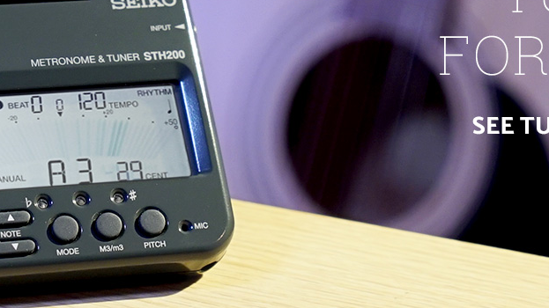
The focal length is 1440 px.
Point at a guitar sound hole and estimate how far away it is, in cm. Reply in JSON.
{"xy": [368, 130], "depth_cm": 83.3}
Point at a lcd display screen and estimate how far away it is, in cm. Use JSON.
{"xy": [63, 137], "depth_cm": 35.9}
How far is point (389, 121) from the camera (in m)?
0.826
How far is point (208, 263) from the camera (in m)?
0.357
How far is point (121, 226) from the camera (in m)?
0.347
